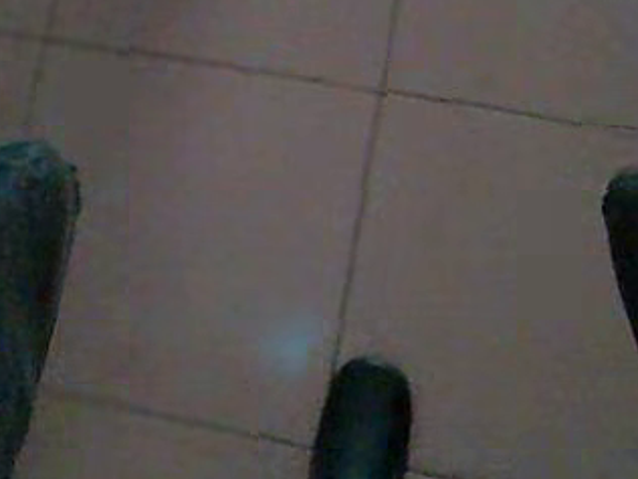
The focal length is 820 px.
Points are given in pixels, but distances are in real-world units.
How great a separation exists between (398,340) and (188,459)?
201mm

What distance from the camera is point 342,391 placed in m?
0.68

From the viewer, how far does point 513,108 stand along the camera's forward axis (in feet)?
2.32

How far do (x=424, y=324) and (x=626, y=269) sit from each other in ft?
2.00

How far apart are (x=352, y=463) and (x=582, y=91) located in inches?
14.21

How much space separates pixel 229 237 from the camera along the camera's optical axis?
2.363ft

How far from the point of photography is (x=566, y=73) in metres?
0.71

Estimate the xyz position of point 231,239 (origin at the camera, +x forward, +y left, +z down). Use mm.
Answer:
(720, 78, 0)

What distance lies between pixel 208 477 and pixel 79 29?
409 mm

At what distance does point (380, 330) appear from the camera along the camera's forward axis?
704mm

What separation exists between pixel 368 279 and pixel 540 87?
8.68 inches

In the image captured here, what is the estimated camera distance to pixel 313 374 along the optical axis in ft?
2.33

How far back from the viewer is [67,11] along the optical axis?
726 millimetres

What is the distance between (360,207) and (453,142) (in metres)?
0.10

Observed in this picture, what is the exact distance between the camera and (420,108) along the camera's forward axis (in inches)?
28.00

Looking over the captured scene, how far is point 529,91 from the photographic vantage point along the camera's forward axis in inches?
27.88

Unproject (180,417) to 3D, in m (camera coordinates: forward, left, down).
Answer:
(0.702, 0.117, 0.148)

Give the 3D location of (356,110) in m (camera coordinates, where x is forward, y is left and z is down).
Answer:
(0.718, -0.032, -0.113)
